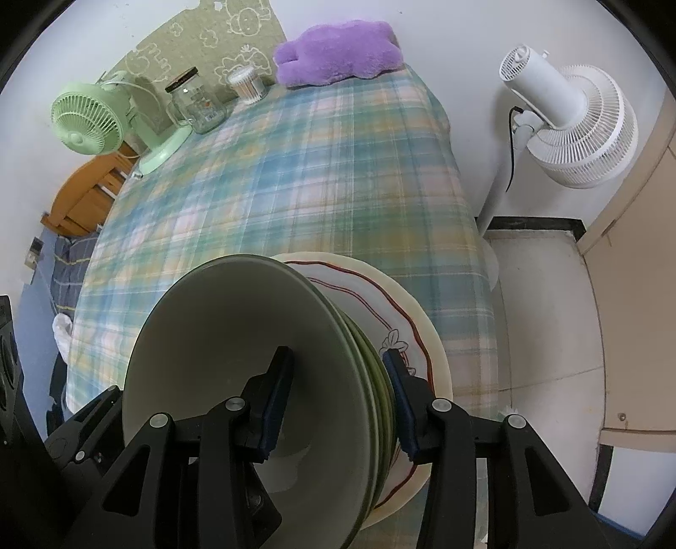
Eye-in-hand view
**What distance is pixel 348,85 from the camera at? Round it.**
It's about 34 cm away.

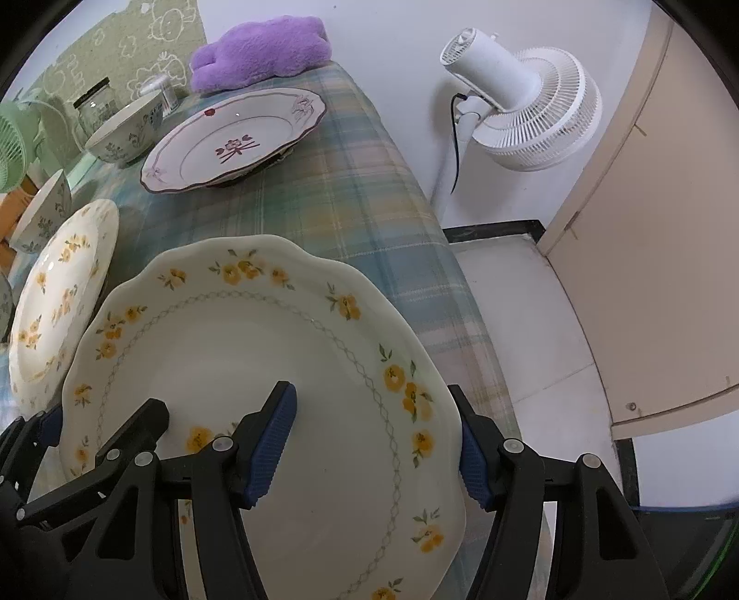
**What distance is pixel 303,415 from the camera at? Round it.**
It's about 12 cm away.

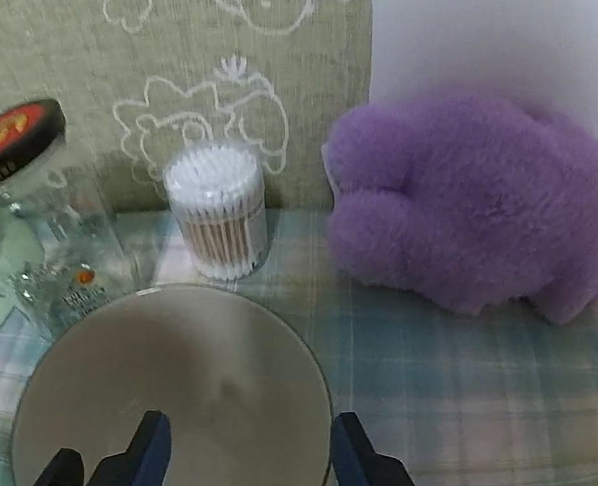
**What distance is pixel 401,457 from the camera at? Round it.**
It's about 17 cm away.

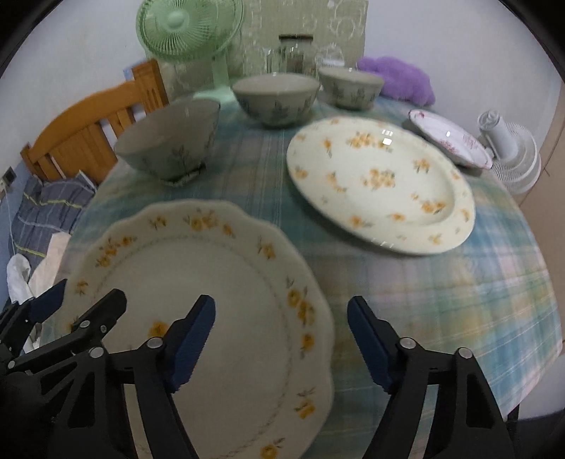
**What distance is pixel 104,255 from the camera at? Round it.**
It's about 14 cm away.

